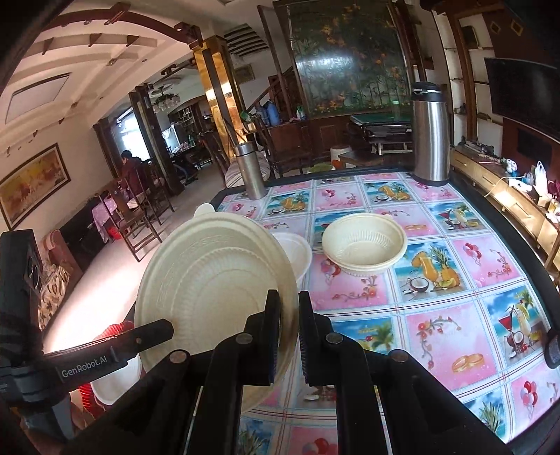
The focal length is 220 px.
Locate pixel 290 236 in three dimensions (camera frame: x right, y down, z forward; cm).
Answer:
(0.8, -0.7, 38.1)

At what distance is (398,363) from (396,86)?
3.773m

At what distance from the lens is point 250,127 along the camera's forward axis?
116.17 inches

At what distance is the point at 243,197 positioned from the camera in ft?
2.388

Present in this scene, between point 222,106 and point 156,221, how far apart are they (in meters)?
2.077

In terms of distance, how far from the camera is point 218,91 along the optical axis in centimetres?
261.6

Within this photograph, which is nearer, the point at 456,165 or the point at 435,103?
the point at 435,103

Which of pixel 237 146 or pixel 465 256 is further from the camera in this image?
pixel 237 146

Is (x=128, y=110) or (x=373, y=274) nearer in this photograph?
(x=373, y=274)

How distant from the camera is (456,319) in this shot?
0.721 feet

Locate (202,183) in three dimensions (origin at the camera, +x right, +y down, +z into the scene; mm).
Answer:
(-1672, -1142, 3986)

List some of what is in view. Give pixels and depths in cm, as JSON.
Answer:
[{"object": "bigger steel jug", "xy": [431, 133], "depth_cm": 44.2}, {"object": "cream ribbed bowl", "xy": [364, 242], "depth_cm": 39.8}]

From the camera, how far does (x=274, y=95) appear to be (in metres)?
2.861

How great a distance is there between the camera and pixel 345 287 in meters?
0.328

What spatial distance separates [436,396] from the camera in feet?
0.138

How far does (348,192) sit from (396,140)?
1594 millimetres

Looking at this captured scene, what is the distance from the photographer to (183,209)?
10.146ft

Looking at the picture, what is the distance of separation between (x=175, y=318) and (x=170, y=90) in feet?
22.536
